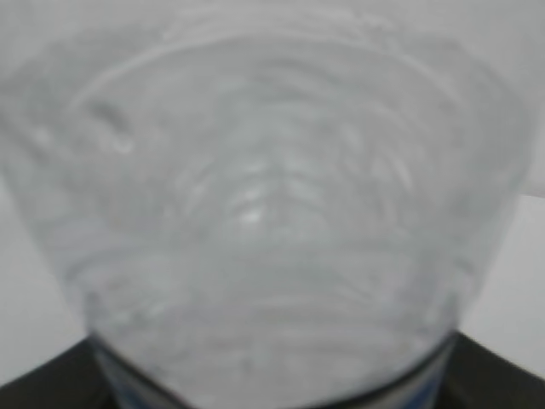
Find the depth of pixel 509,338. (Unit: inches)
Its depth is about 10.3 in.
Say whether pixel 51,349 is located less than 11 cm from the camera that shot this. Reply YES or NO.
NO
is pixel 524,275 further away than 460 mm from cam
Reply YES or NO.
NO
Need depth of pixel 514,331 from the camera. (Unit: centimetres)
I'd estimate 26.5 cm.
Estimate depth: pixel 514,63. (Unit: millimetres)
Approximately 334 mm.
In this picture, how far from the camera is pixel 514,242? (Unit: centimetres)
About 33.5 cm.
